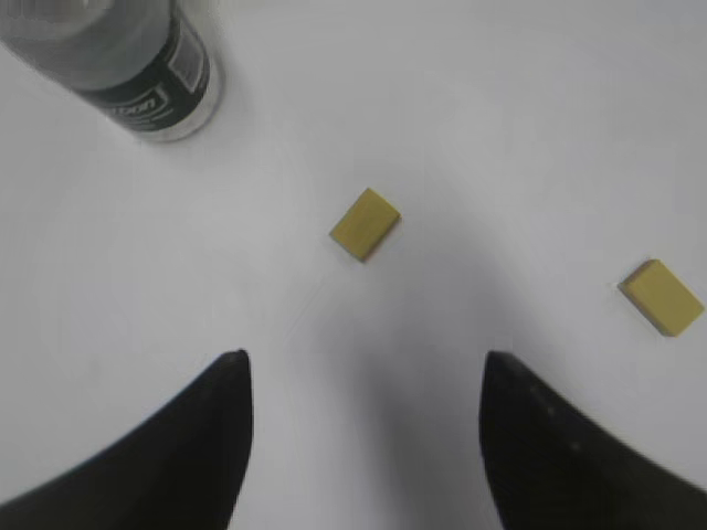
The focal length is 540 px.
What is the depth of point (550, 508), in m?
0.082
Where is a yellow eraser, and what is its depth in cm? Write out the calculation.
Location: (365, 224)
Opposite edges: (344, 250), (386, 200)
Apparent size = sqrt((386 - 344)^2 + (250 - 200)^2) = 65 px
True size: about 3.2 cm
Distance = focal length * true size / apparent size = 540 * 3.2 / 65 = 26.6 cm
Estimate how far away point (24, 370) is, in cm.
27.6
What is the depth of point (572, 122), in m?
0.280
